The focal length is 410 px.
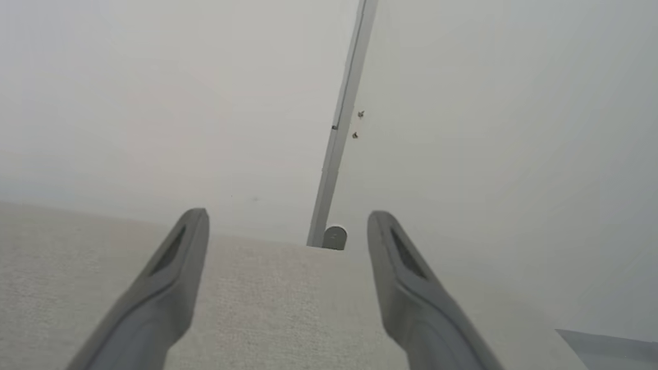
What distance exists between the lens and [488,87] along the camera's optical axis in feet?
2.20

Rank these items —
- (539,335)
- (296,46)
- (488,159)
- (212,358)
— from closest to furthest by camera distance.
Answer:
1. (212,358)
2. (539,335)
3. (296,46)
4. (488,159)

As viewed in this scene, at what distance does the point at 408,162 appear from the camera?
0.72 meters

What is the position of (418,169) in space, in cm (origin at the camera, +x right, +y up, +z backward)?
(15.3, 2.7, -72.7)

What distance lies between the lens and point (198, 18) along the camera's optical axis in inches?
20.54

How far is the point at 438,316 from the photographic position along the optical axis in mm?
79

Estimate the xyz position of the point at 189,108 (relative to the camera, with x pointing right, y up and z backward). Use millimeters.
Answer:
(-205, 111, -574)

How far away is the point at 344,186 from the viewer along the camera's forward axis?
728 millimetres

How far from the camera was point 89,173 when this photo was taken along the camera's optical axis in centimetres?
60.2

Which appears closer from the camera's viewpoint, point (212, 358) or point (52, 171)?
point (212, 358)

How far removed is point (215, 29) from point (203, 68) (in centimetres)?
5.6

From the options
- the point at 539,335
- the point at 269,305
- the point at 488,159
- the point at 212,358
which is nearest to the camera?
the point at 212,358

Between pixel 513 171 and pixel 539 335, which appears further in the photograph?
pixel 513 171

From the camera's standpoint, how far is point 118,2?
1.639ft

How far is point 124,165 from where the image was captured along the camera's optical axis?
0.60 meters

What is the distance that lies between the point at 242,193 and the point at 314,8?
29.8 cm

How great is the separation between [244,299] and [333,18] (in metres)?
0.38

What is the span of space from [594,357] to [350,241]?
2.333 feet

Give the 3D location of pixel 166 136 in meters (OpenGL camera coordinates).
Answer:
(-0.244, 0.071, -0.589)

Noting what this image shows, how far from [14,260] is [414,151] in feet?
1.90

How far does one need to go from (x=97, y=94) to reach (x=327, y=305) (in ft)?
1.46

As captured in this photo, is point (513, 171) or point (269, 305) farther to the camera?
point (513, 171)

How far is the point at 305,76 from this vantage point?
574 millimetres
